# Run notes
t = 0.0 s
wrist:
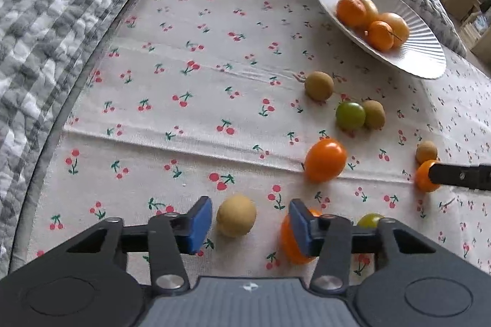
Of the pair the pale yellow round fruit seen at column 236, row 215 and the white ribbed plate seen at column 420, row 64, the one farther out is the white ribbed plate.
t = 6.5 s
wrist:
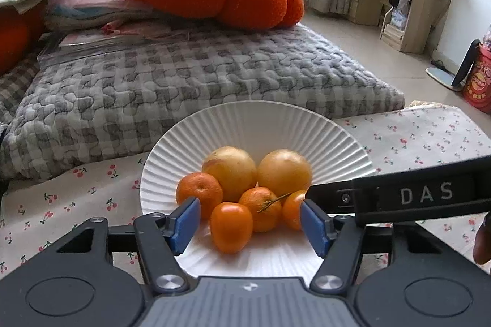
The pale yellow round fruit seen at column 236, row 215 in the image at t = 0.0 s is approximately 2.5 cm in width.
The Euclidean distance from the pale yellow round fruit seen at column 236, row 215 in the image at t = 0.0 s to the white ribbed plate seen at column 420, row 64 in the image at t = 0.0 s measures 29.9 cm.
